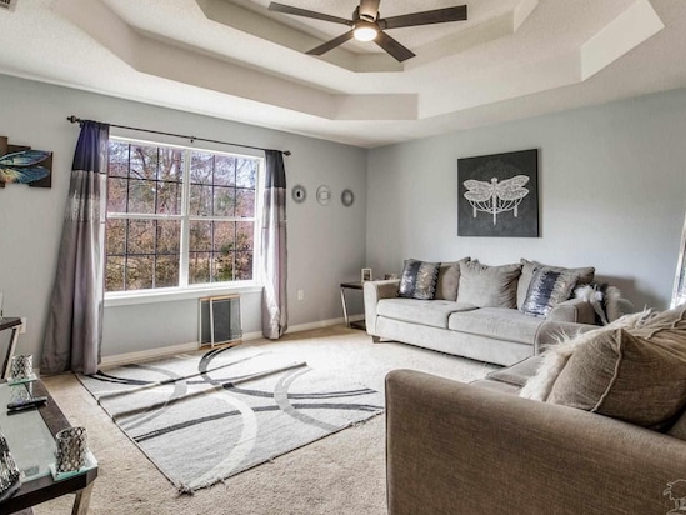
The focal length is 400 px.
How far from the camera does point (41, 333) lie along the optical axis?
129 inches

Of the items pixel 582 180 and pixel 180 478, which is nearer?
pixel 180 478

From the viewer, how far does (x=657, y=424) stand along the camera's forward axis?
3.43ft

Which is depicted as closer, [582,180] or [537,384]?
[537,384]

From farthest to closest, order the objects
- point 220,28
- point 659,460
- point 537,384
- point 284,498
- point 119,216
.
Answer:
point 119,216
point 220,28
point 284,498
point 537,384
point 659,460

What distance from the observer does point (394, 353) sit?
13.4ft

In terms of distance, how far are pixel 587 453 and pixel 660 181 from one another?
344 centimetres

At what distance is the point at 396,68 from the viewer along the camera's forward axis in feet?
11.8

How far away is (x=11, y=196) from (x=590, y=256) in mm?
5079

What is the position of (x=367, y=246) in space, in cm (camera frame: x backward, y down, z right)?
(-580, -16, 36)

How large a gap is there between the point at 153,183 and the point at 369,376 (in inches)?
110

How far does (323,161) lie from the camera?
522 centimetres

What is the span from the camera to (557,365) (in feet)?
4.51

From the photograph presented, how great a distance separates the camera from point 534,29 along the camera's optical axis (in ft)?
9.37

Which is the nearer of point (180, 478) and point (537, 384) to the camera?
point (537, 384)

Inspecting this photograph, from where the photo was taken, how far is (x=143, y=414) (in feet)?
8.55

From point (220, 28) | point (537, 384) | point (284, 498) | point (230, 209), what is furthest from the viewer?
point (230, 209)

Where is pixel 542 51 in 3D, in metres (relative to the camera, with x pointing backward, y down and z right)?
(-3.18, -1.61, 1.57)

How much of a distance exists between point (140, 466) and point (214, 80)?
9.55ft

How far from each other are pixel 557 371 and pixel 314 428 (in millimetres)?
1563

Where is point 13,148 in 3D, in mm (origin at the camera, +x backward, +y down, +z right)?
(-3104, -863, -2602)

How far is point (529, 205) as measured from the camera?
4.26 meters

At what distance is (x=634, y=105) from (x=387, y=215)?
2.87m
